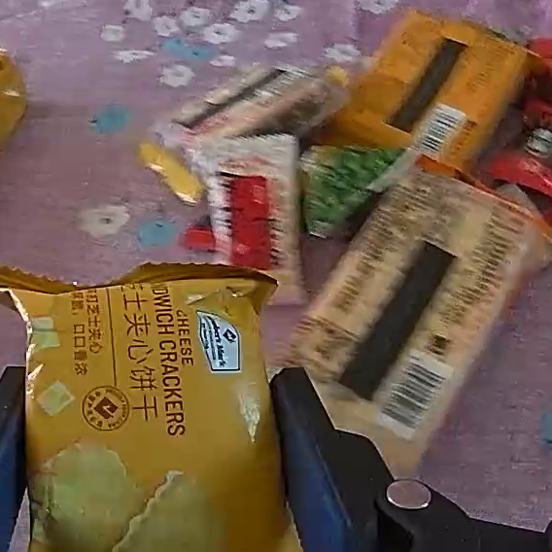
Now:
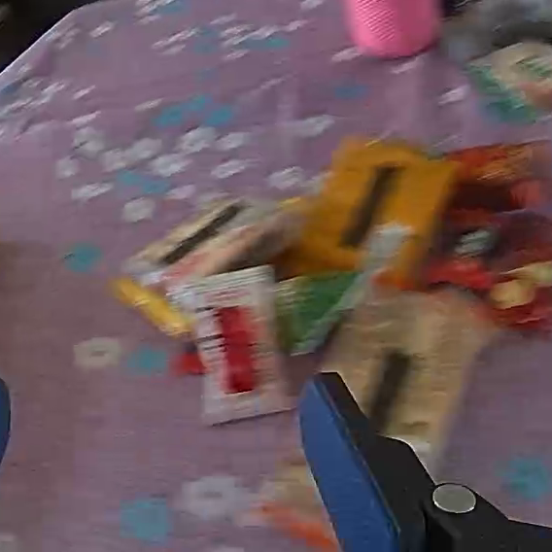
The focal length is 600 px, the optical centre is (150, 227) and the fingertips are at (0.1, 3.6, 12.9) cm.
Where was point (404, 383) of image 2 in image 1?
[438, 287]
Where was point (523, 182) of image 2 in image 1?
out of view
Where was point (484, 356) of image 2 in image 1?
[538, 274]
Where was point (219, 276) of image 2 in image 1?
[240, 140]
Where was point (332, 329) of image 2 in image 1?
[362, 212]
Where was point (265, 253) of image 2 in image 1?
[299, 122]
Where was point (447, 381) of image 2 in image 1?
[488, 295]
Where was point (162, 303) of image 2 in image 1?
[182, 169]
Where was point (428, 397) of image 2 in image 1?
[462, 310]
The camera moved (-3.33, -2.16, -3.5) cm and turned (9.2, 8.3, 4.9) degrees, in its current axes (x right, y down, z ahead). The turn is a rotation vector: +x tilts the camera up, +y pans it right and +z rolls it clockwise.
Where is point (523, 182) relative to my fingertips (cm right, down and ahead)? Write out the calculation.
Match in image 1: out of view, so can't triangulate
Depth: about 28.2 cm
Right of the camera: about 20.4 cm
Down from the camera: about -2.5 cm
From the fingertips = (right, down, depth) - fingertips = (20.4, -2.5, 28.2) - (0.1, 3.6, 12.9) = (20.3, -6.1, 15.3) cm
Between the fingers? no
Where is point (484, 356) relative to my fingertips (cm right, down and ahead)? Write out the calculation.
Match in image 1: (538, 274)
Lens distortion: too large to triangulate
Depth: about 24.4 cm
Right of the camera: about 15.6 cm
Down from the camera: about 6.0 cm
From the fingertips = (right, down, depth) - fingertips = (15.6, 6.0, 24.4) - (0.1, 3.6, 12.9) = (15.5, 2.4, 11.5) cm
Between the fingers? no
